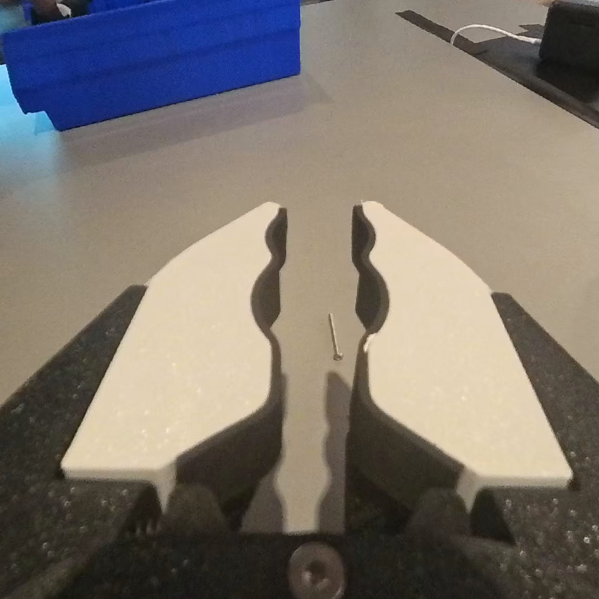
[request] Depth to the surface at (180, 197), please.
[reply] 38 centimetres.
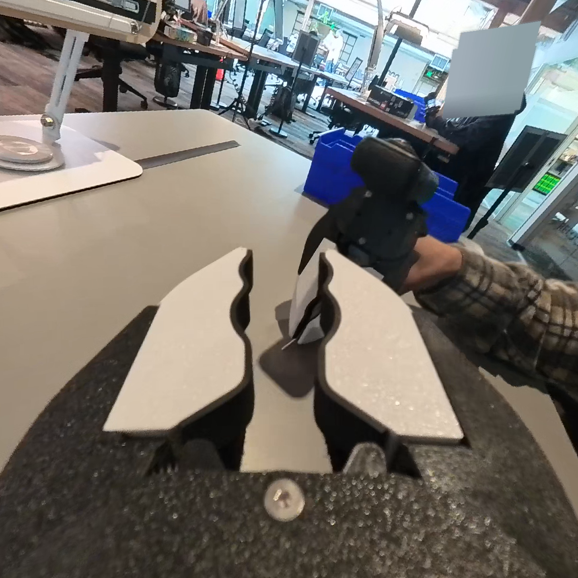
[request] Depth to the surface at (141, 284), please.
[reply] 28 centimetres.
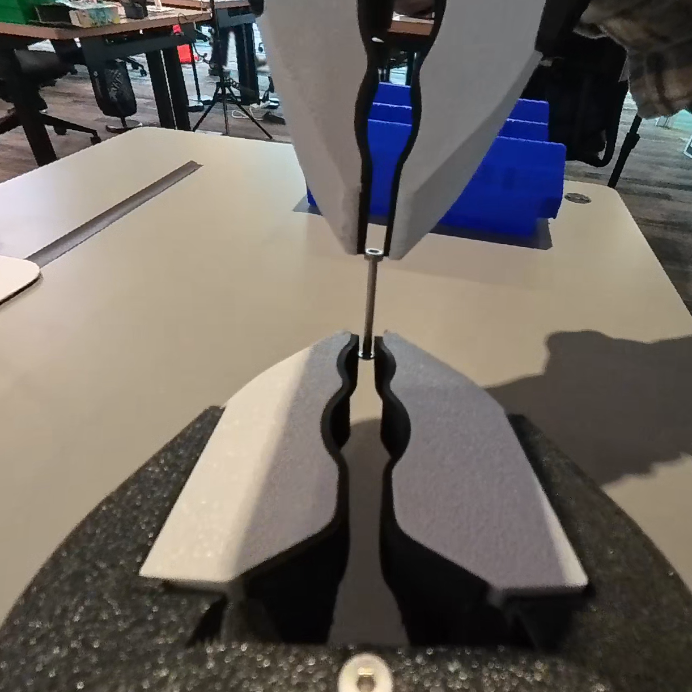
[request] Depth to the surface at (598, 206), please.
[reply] 60 centimetres.
